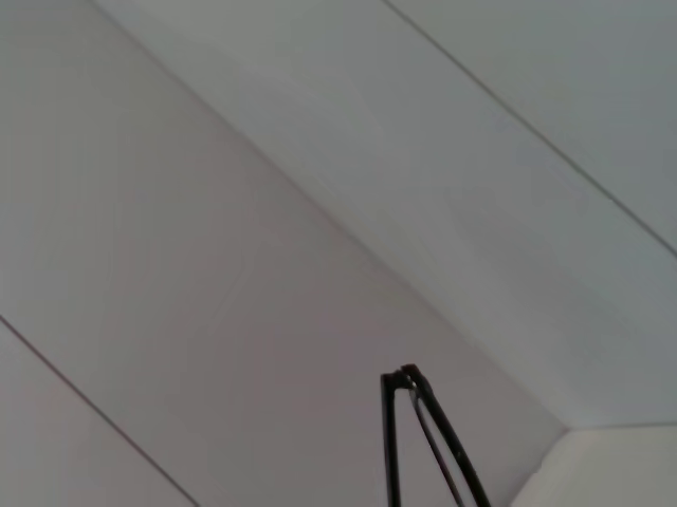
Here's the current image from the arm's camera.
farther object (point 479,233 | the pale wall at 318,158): The pale wall at 318,158.
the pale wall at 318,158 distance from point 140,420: 41 cm.
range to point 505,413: 85 cm.
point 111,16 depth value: 86 cm.
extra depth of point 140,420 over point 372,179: 11 cm.
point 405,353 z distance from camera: 85 cm.
